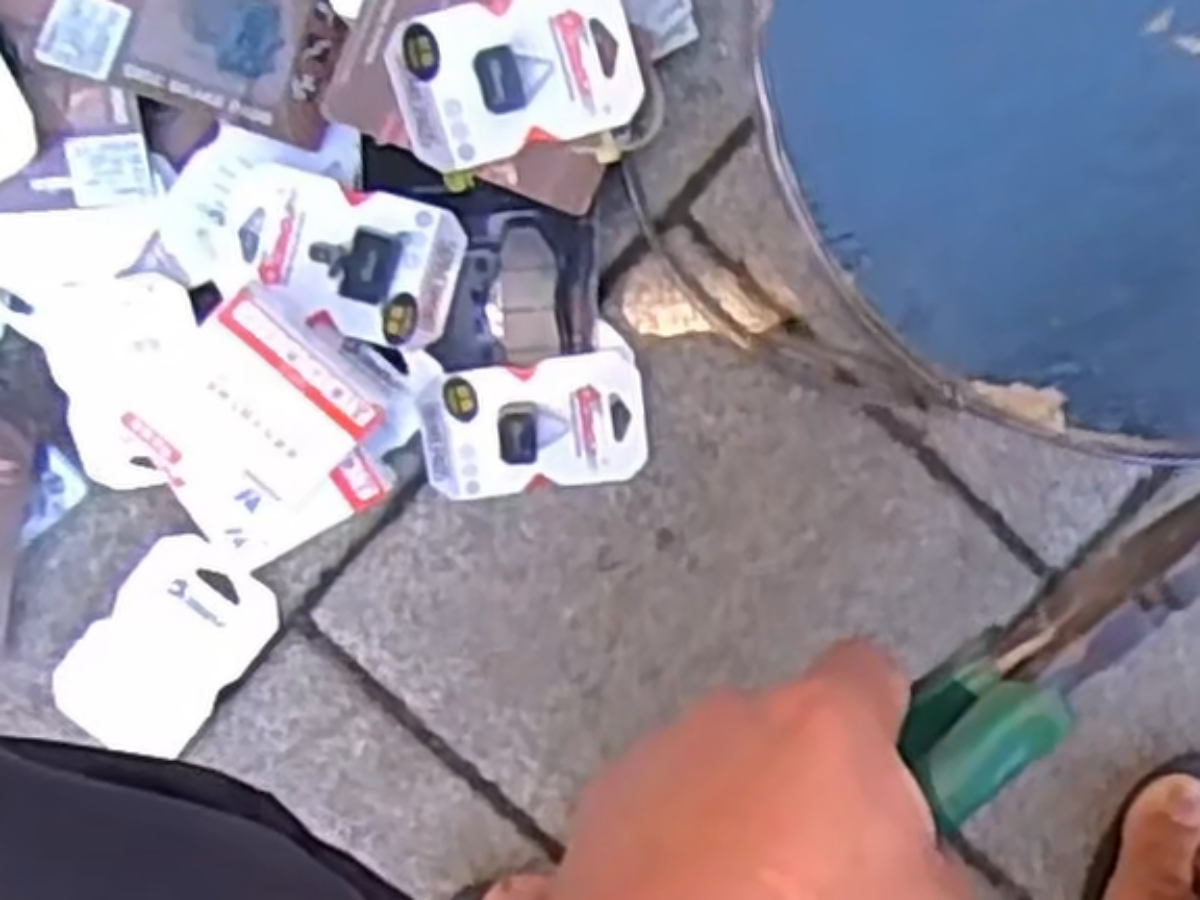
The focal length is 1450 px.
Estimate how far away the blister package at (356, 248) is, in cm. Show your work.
Edge pixels: (218, 231), (455, 291)
Real span ≈ 10.4 cm
Span in the image = √((455 - 218)² + (291 - 231)²) = 244 px
Distance = focal length × real span / span in the image = 1450 × 10.4 / 244 = 61.8 cm
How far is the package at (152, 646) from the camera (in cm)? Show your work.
Edge pixels: (235, 554), (88, 737)
Real span ≈ 10.5 cm
Span in the image = √((235 - 88)² + (737 - 554)²) = 235 px
Distance = focal length × real span / span in the image = 1450 × 10.5 / 235 = 64.8 cm
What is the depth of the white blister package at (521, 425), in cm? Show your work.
Edge pixels: (421, 441), (646, 411)
Real span ≈ 10.1 cm
Span in the image = √((646 - 421)² + (441 - 411)²) = 227 px
Distance = focal length × real span / span in the image = 1450 × 10.1 / 227 = 64.5 cm
